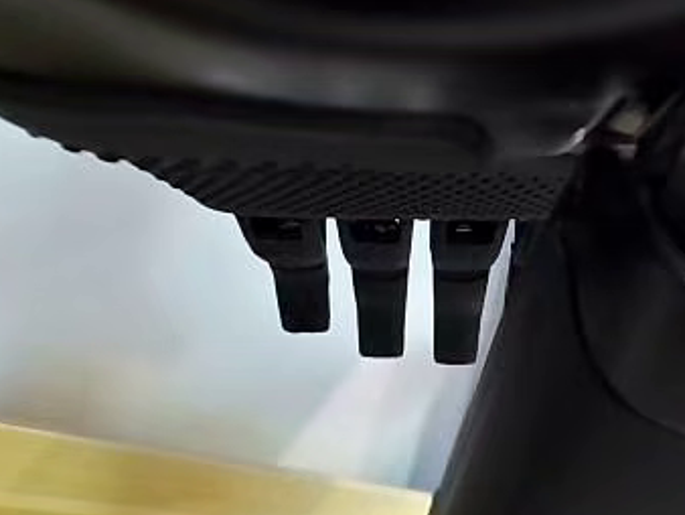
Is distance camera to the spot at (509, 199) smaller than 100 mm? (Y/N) Y.
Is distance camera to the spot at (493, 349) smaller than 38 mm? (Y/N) N.
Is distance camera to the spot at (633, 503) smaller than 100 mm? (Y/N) Y.
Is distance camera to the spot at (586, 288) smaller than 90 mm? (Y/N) Y.
